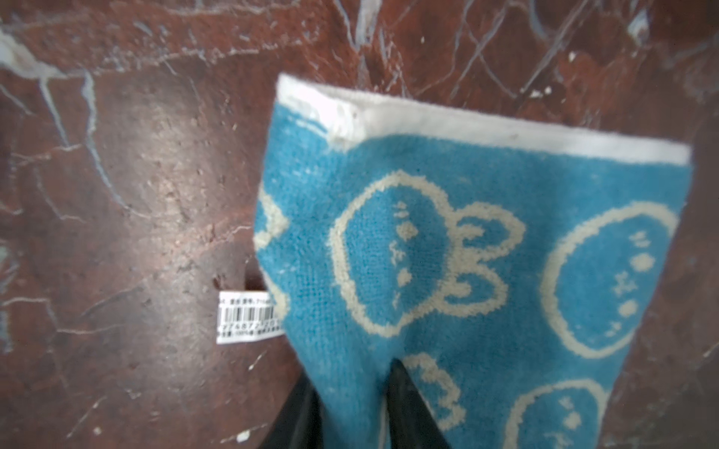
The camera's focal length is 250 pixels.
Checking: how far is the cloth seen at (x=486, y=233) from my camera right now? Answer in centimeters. 9.2
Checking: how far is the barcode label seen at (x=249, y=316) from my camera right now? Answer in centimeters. 9.1
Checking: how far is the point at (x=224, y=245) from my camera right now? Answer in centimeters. 8.8
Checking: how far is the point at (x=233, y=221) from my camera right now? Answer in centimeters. 8.7
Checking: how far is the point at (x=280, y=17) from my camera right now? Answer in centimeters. 8.2
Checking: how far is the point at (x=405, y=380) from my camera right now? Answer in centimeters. 7.4
